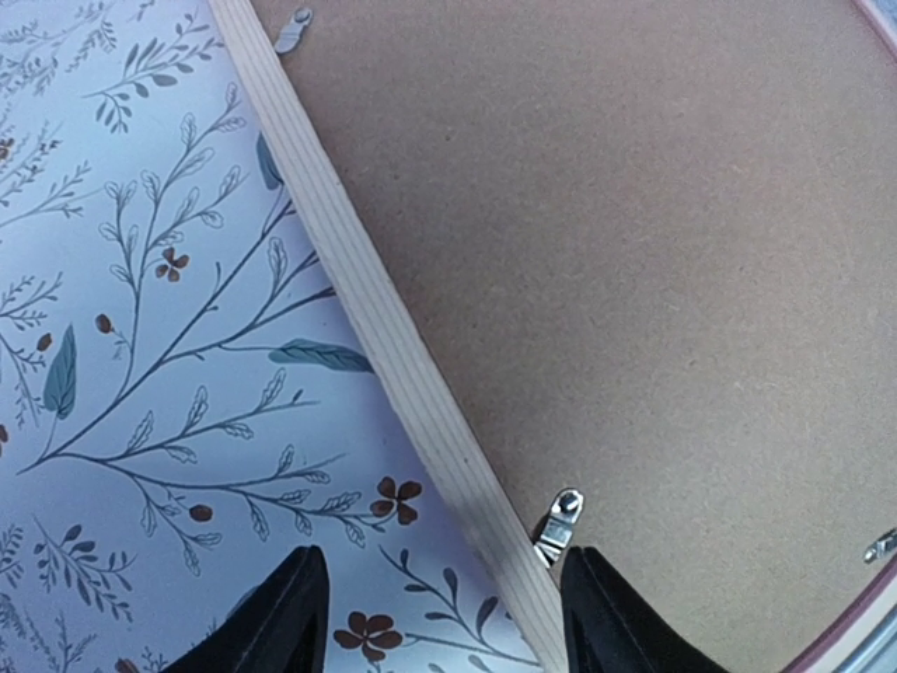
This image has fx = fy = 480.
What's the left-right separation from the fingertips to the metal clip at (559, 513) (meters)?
right 0.031
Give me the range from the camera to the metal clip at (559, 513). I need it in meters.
0.121
